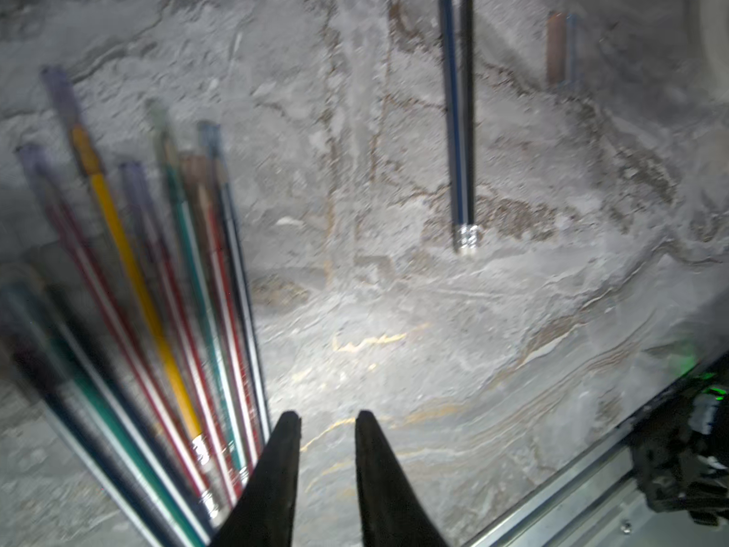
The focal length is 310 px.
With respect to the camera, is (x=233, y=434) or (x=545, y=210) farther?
(x=545, y=210)

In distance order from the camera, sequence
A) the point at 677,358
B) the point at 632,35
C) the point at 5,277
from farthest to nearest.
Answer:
the point at 677,358 > the point at 632,35 > the point at 5,277

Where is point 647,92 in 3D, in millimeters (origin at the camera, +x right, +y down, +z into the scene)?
(246, -149, 293)

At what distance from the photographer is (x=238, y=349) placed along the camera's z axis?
16.1cm

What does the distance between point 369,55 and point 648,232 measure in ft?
0.950

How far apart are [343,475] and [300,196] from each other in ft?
0.527

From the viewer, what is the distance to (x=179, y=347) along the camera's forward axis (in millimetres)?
148

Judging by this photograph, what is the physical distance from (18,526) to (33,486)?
17mm

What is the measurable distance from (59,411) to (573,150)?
0.367 metres

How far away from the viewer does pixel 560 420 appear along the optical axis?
26.9cm

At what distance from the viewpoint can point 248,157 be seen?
15.9cm

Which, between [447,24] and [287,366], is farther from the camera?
[447,24]

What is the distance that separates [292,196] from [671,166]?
14.00 inches

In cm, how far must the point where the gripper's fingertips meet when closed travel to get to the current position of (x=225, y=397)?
9.1

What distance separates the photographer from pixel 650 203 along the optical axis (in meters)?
0.302

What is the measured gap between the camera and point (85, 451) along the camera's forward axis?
13.5 centimetres

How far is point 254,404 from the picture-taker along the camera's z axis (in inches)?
6.55

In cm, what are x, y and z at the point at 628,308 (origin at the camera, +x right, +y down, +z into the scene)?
(22.7, 2.8, 29.6)

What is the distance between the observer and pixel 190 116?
14.5 centimetres

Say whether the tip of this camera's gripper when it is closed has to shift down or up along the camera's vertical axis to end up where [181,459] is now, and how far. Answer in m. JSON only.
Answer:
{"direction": "down", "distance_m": 0.044}

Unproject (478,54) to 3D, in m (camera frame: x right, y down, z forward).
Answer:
(0.078, -0.143, 0.217)

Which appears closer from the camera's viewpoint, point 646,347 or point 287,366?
point 287,366

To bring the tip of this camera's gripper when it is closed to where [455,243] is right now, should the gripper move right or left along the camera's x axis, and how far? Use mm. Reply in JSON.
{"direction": "right", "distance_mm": 72}

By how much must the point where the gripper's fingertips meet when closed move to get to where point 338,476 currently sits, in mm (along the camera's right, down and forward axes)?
(-6, 69, 94)

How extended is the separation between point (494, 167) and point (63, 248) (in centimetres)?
26.1

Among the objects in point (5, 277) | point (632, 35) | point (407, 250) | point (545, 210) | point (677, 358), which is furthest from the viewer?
point (677, 358)

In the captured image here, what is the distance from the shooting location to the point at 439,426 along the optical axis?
22.1cm
